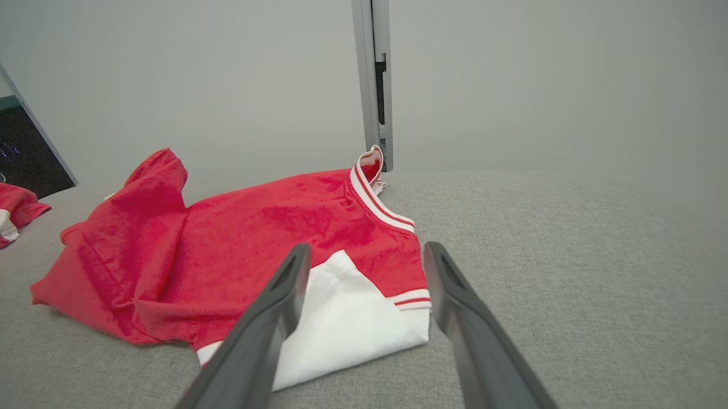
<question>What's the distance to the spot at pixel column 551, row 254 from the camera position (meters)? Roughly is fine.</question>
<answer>0.24 m.</answer>
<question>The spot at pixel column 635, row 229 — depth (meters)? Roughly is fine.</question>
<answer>0.27 m.</answer>
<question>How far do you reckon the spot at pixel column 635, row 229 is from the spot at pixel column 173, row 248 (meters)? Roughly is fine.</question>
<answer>0.44 m.</answer>
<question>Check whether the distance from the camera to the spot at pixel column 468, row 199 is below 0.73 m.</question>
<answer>Yep.</answer>
